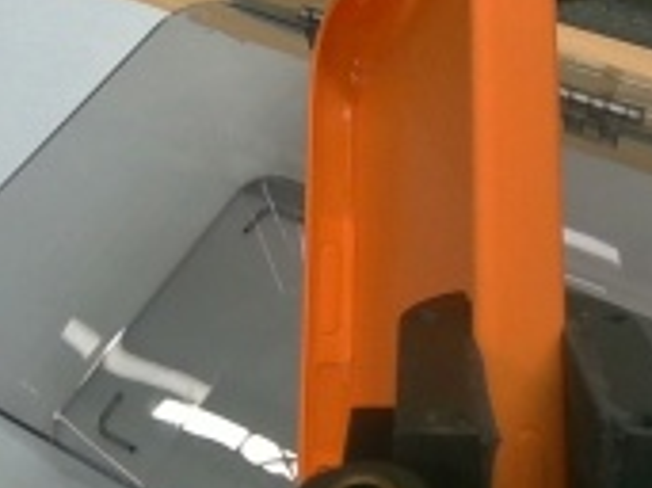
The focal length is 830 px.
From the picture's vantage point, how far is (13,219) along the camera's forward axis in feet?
1.000

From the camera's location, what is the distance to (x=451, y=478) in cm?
7.3

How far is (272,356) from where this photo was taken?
1.148 feet

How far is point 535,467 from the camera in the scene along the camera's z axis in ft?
0.282

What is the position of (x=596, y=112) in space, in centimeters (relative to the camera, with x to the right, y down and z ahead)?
(9.0, -4.3, 26.9)

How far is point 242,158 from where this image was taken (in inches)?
16.48

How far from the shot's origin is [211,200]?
0.408 m

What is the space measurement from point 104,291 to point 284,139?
11.6 centimetres

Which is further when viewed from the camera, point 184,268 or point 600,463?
point 184,268

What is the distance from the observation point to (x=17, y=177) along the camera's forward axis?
0.300 meters

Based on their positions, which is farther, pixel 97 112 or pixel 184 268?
pixel 184 268

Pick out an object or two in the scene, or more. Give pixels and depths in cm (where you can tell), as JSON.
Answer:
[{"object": "open box", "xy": [13, 341], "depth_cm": 32.8}, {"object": "case", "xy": [432, 154]}]

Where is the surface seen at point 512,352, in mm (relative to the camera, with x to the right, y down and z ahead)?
(21, 12, 91)

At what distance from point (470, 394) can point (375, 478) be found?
0.014m

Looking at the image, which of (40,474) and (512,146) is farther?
(40,474)

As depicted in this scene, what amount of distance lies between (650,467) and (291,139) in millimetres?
363

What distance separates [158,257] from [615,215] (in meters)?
0.208

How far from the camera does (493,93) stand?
9.8 cm
